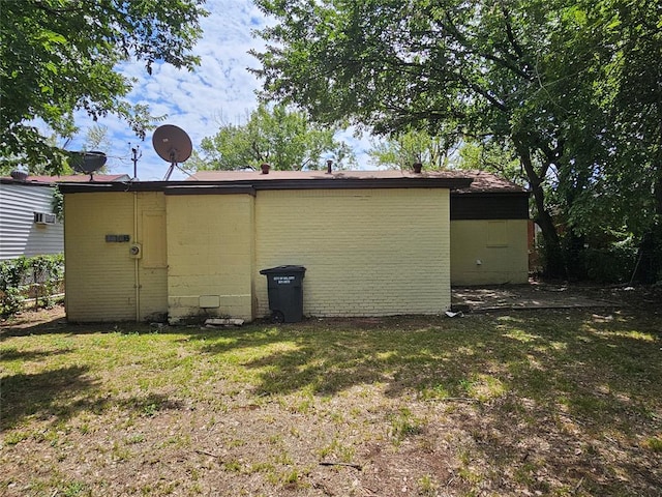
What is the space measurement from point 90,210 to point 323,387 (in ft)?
22.0

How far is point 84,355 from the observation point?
5012 millimetres

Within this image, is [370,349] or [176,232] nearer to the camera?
[370,349]

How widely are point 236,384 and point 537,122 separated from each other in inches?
361

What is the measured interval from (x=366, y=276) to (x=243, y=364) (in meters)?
3.75

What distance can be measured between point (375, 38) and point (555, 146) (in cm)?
708

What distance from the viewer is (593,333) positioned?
5.93 meters

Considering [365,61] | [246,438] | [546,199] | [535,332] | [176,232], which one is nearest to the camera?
[246,438]

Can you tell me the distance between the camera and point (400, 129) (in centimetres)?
1383

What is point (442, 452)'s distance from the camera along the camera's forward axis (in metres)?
2.58

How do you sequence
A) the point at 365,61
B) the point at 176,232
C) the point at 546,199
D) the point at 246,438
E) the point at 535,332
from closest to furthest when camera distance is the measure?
the point at 246,438 → the point at 535,332 → the point at 176,232 → the point at 365,61 → the point at 546,199

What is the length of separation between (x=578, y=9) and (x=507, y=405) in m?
6.66

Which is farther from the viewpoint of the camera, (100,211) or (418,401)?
(100,211)

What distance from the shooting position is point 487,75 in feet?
39.2

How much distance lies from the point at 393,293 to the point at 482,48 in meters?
7.93

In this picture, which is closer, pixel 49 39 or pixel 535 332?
pixel 49 39

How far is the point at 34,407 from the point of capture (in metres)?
3.37

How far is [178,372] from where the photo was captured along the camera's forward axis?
4.28m

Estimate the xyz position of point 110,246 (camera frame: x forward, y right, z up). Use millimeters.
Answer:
(7668, -4632, 33)

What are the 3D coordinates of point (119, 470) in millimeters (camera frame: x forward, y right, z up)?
(2402, -1390, -1458)

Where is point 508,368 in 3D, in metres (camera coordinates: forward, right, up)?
(4.34, 2.11, -1.42)

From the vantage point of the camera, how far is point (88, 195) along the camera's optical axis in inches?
302

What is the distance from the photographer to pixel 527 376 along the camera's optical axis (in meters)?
4.07
